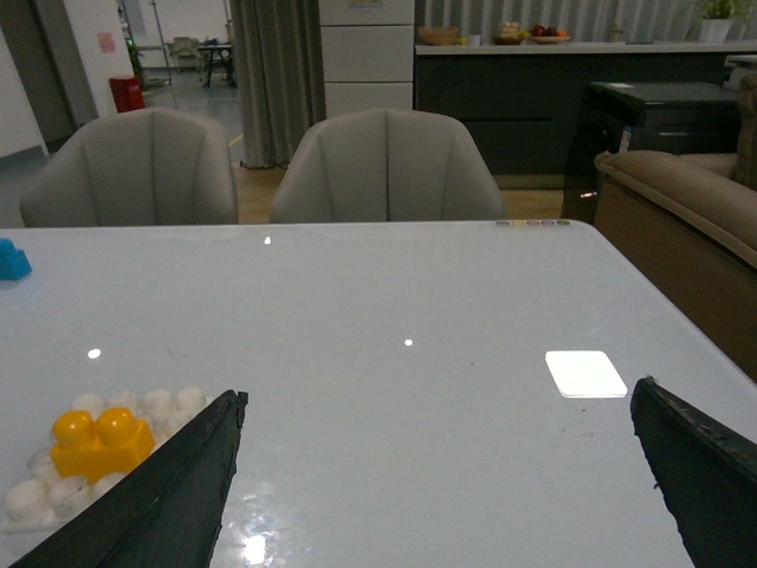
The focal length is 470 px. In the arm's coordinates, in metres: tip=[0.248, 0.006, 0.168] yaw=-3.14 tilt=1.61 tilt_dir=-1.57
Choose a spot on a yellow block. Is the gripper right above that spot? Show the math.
Yellow block: at (99, 443)
Spot straight below the gripper: below the image
Offset right in the image ≈ -0.234 m
Offset up in the image ≈ 0.188 m
Image right, in the arm's axes = (cos(yaw), sin(yaw)) = (cos(-3.14), sin(-3.14)) = (-1.000, -0.002)
Image up, in the arm's axes = (-sin(yaw), cos(yaw)) = (0.002, -1.000)
Move = offset right * image right + offset up * image up = -0.234 * (-1.000, -0.002) + 0.188 * (0.002, -1.000) = (0.234, -0.188) m
New position = tip + move = (0.248, 0.006) + (0.234, -0.188) = (0.482, -0.182) m
Length of the move = sqrt(0.234^2 + (-0.188)^2) = 0.300 m
Lined up (within 0.02 m)? 0.300 >= 0.02, so no
